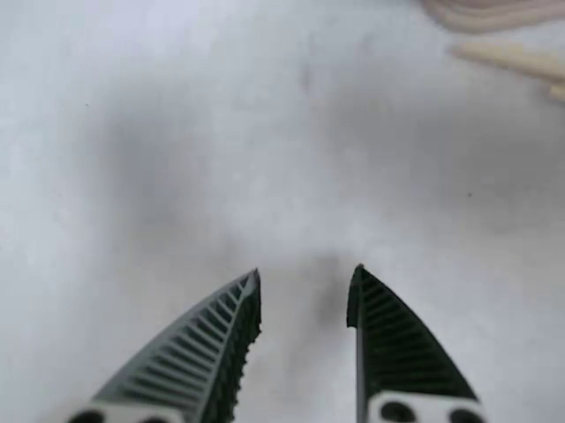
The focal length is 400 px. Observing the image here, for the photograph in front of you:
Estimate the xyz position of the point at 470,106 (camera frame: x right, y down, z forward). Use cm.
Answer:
(7.2, -4.1, 15.4)

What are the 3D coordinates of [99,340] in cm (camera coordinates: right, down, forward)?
(-9.1, 6.4, 20.0)

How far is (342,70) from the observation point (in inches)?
6.76

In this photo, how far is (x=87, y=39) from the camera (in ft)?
0.708

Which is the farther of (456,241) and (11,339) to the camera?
(11,339)

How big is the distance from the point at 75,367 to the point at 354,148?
175 mm

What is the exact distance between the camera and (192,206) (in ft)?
0.622

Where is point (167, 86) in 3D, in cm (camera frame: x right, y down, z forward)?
(-5.7, -6.2, 19.8)

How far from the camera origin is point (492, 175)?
148mm

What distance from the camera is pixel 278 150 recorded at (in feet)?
0.581

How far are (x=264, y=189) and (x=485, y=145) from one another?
3.54 inches

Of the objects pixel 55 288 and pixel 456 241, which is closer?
pixel 456 241

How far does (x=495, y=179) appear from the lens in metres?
0.148

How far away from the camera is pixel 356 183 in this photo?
165 millimetres

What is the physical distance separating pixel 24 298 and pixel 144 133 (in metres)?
0.113

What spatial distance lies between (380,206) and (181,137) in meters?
0.100

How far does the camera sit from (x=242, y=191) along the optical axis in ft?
0.594

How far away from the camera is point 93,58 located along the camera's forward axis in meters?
0.213

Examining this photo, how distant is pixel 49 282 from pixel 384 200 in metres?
0.177

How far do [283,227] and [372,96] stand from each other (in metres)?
0.067

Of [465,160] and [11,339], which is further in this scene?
[11,339]
